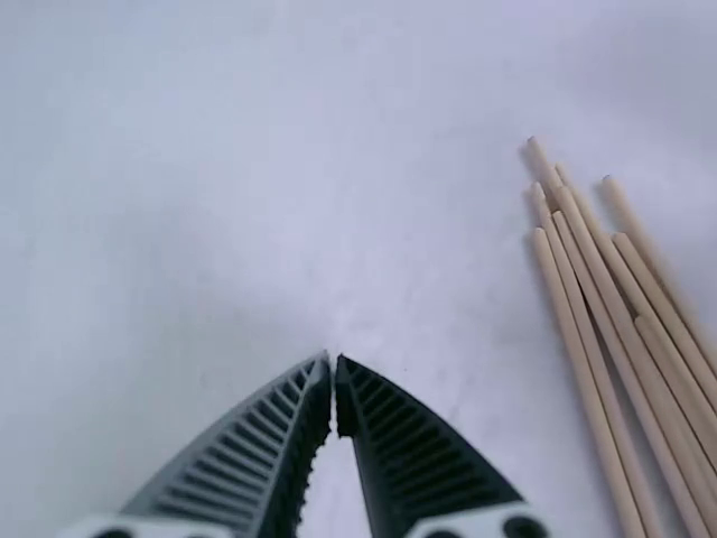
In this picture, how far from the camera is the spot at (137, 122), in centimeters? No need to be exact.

26 cm.

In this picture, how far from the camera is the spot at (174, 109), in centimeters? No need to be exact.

26 cm.

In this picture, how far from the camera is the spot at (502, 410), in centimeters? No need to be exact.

18 cm.

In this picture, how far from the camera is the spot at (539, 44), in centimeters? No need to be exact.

25 cm.

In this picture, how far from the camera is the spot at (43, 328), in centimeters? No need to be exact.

22 cm.

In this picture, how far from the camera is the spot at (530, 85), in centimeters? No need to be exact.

24 cm.

